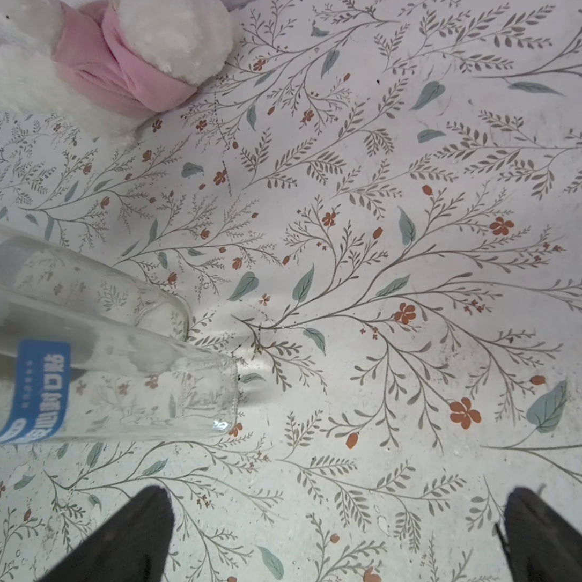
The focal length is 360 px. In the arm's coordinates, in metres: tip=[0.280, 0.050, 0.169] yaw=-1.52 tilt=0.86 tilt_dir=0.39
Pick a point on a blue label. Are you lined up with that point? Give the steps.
Blue label: at (42, 380)
Where the gripper would land if it went straight down: (426, 468)
Error right in the picture ≈ -0.151 m
Error up in the picture ≈ 0.039 m
Picture right, in the arm's axes = (cos(yaw), sin(yaw)) = (cos(-1.52), sin(-1.52)) = (0.051, -0.999)
Picture up, in the arm's axes = (-sin(yaw), cos(yaw)) = (0.999, 0.051)
Move = error right × picture right + error up × picture up = -0.151 × (0.051, -0.999) + 0.039 × (0.999, 0.051) = (0.031, 0.153) m
Goal = tip + move = (0.280, 0.050) + (0.031, 0.153) = (0.311, 0.203) m
Distance to move = √(0.031² + 0.153²) = 0.156 m
Lined up (within 0.02 m)? 0.156 ≥ 0.02, so no
